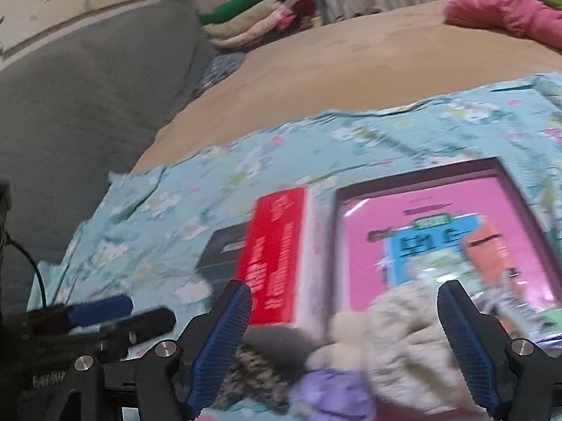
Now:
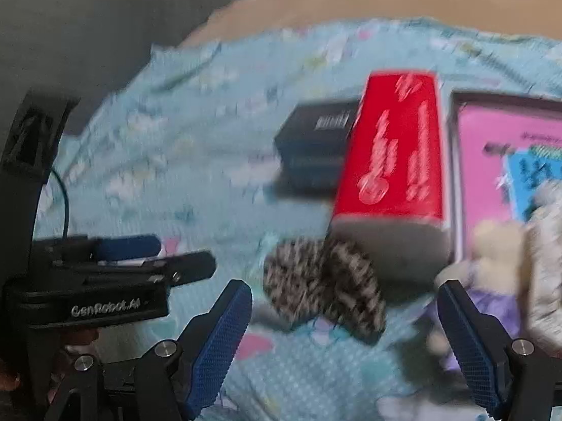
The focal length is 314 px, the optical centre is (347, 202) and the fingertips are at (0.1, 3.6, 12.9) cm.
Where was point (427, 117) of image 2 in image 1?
[290, 235]
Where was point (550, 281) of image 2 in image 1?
[383, 356]
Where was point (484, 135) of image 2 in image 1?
[368, 224]
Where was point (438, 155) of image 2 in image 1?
[295, 268]
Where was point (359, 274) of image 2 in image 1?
[251, 364]
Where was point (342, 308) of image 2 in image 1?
[255, 389]
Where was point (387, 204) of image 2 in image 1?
[256, 316]
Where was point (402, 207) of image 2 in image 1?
[264, 318]
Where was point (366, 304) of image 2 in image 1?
[262, 385]
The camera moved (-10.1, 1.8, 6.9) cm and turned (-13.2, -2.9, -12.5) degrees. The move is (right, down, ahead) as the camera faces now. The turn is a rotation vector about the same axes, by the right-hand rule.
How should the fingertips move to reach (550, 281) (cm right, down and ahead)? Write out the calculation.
Same point in image 1: (383, 356)
Lens distortion: too large to triangulate
Depth by eye ≈ 15.1 cm
Right of the camera ≈ 11.8 cm
Down from the camera ≈ 4.6 cm
Offset = (right, down, depth) − fingertips = (11.8, 4.6, 15.1) − (0.1, 3.6, 12.9) = (11.7, 1.0, 2.2) cm
Is that point where the fingertips would close? no
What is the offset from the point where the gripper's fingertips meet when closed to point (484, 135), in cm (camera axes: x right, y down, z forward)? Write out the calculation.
Same point in image 1: (368, 224)
Lens distortion: too large to triangulate
Depth by eye ≈ 31.4 cm
Right of the camera ≈ 14.9 cm
Down from the camera ≈ -7.3 cm
Offset = (right, down, depth) − fingertips = (14.9, -7.3, 31.4) − (0.1, 3.6, 12.9) = (14.8, -10.9, 18.5) cm
Is that point where the fingertips would close? no
